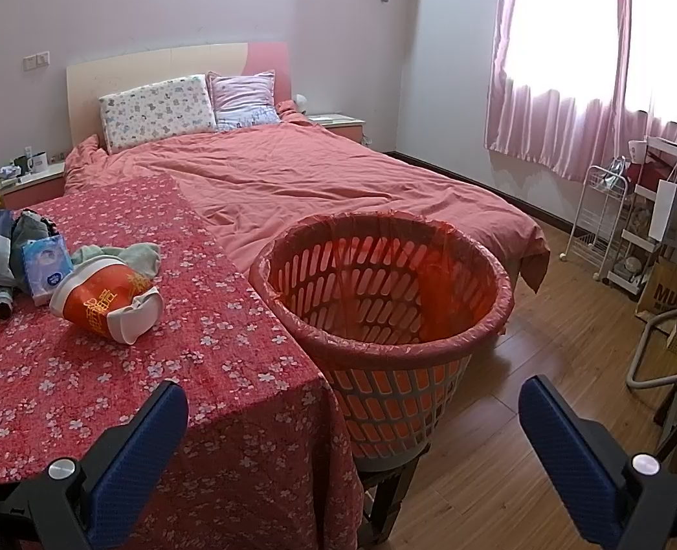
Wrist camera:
> Find the depth of the point at (595, 455).
[a] 0.1 ft
[b] 0.2 ft
b
> The point at (236, 97) and the point at (605, 57): distance?
[a] 2.0 ft
[b] 7.1 ft
[c] 13.3 ft
[d] 3.8 ft
b
> What's the distance to the point at (236, 97) from the camera position?
[a] 7.2 ft
[b] 14.0 ft
a
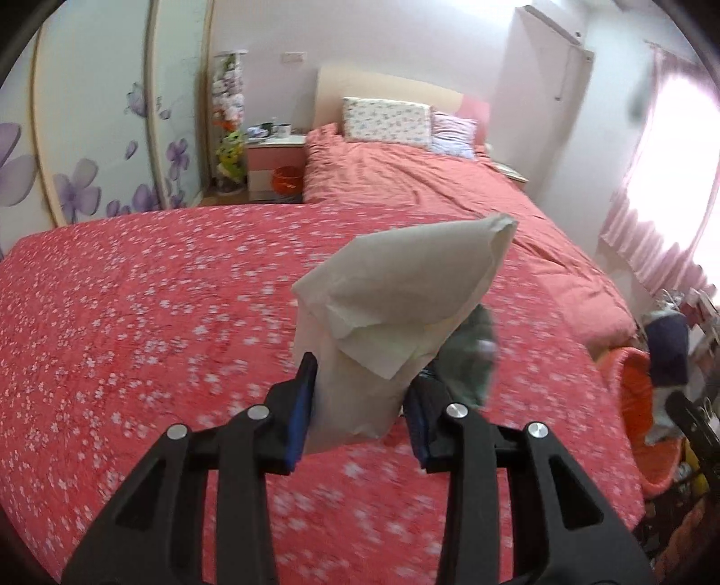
> Find the depth of the point at (428, 196).
[a] 5.8 ft
[b] 8.7 ft
[c] 3.9 ft
c
> The point at (426, 504) and the point at (465, 177): distance?
[a] 2.6 ft
[b] 5.7 ft
[c] 0.6 ft
[d] 1.2 ft
b
> What's the distance to the point at (235, 433) from the camera position?
[a] 0.1 ft
[b] 0.2 ft
b
